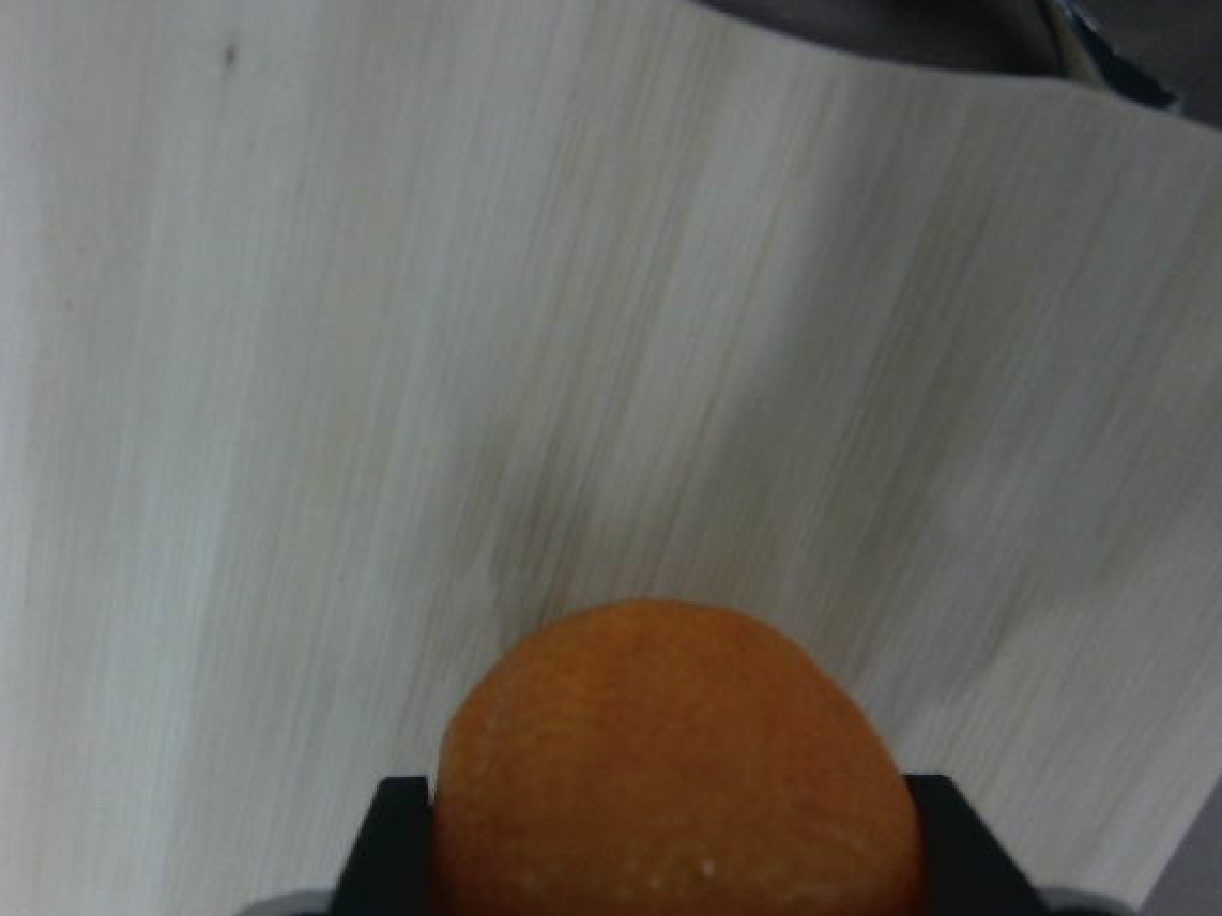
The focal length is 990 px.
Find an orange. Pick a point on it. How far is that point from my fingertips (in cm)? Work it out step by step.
Where the fingertips would meet: pixel (658, 821), depth ≈ 16.0 cm
Orange: pixel (668, 803), depth ≈ 12.8 cm
Forward = object depth - fingertip depth = 12.8 - 16.0 = -3.2 cm
Right of the fingertips ≈ -0.1 cm
Down from the fingertips ≈ -1.4 cm
Distance = √(forward² + right² + down²) = √((-3.2)² + (-0.1)² + (-1.4)²) = 3.5 cm
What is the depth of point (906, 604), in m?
0.170
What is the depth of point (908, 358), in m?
0.157
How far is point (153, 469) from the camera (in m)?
0.169
